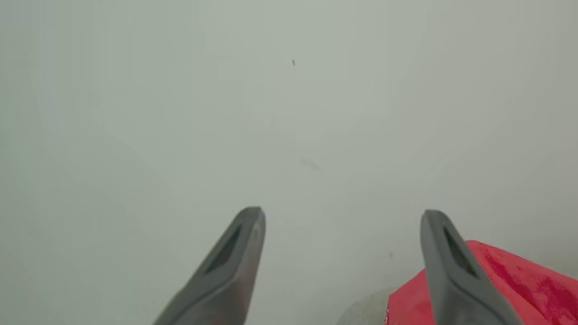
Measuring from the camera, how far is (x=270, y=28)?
59.5 centimetres

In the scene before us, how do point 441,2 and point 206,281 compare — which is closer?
point 206,281

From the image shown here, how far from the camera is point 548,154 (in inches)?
26.21

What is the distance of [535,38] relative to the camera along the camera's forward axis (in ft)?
2.02

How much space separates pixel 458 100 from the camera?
2.081 ft

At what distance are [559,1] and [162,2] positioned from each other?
60.0cm

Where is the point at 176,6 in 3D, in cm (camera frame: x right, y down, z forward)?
(-15.2, -21.0, 58.1)

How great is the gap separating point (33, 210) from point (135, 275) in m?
0.17

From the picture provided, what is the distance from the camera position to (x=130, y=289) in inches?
26.67

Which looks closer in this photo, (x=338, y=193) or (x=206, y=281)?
(x=206, y=281)

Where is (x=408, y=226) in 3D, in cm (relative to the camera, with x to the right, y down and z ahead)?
(20.7, 11.3, 68.4)

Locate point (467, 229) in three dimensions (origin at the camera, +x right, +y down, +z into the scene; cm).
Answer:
(32.5, 12.3, 69.5)

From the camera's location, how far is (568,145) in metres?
0.66

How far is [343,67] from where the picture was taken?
2.012ft

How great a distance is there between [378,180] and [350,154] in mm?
67

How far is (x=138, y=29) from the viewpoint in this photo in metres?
0.58

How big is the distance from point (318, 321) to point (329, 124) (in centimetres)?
36.6

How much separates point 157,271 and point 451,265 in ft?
2.17

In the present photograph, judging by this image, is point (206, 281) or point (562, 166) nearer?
point (206, 281)

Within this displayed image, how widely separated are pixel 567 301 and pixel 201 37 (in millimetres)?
539

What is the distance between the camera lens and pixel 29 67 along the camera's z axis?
58.7cm
